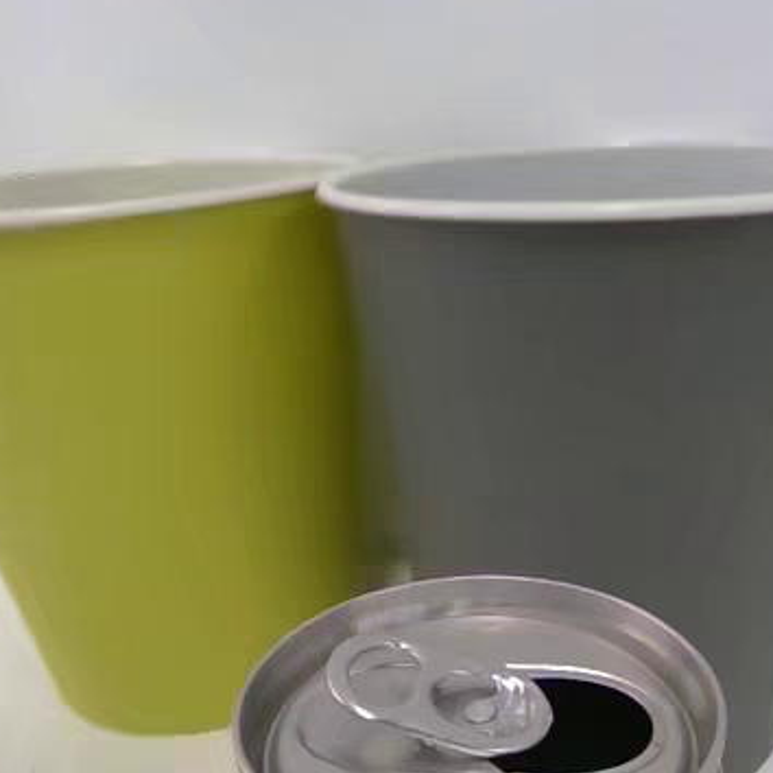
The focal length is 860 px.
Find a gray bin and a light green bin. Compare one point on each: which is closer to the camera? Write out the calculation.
Gray bin: at (684, 387), depth ≈ 23.8 cm
Light green bin: at (160, 424), depth ≈ 31.3 cm
Comparison: 23.8 < 31.3
Closer: gray bin
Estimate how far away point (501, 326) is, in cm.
23.6
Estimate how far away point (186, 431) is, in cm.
31.8
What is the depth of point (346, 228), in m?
0.267
